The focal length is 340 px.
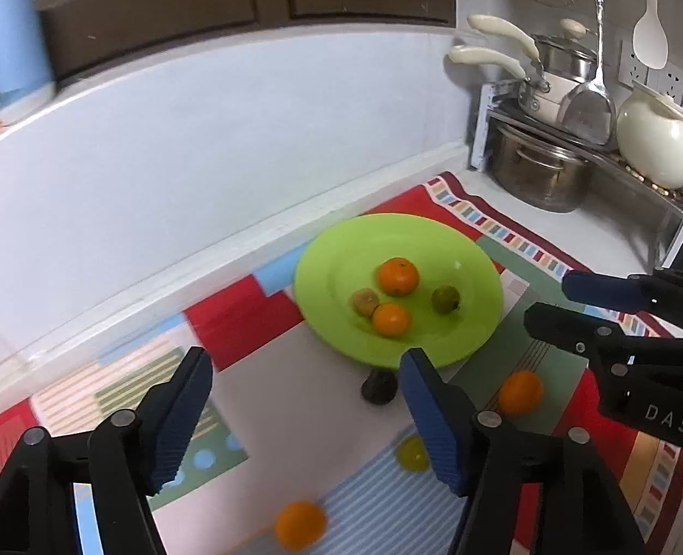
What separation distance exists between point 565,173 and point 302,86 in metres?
0.405

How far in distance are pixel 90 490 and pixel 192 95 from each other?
346 mm

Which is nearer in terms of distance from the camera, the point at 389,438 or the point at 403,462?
the point at 403,462

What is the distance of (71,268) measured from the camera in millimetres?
218

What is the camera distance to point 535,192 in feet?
1.502

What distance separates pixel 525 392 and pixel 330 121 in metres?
0.317

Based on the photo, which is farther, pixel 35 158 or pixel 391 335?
pixel 391 335

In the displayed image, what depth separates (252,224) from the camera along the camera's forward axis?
336mm

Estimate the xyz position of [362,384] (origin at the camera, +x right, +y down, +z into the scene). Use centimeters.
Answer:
(1.9, 9.1, 27.4)

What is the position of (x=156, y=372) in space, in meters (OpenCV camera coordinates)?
(-0.171, 0.092, 0.270)

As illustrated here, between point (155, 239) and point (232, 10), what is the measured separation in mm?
243

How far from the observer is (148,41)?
20.8cm

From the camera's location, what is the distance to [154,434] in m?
0.065

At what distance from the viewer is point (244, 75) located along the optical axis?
237mm

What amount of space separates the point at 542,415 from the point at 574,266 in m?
0.236

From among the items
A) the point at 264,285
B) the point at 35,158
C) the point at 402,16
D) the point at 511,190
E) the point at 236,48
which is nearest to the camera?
the point at 35,158

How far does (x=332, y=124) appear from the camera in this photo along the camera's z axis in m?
0.331

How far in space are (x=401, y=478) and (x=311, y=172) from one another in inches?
12.06

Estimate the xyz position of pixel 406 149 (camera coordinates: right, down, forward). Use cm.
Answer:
(9.5, -17.8, 44.0)

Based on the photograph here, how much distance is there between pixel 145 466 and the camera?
0.058 meters

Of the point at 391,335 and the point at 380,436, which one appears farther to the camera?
the point at 391,335

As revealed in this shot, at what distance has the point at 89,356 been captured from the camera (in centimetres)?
25.2

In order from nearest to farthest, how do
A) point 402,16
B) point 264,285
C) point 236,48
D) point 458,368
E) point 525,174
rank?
point 236,48 → point 458,368 → point 264,285 → point 402,16 → point 525,174
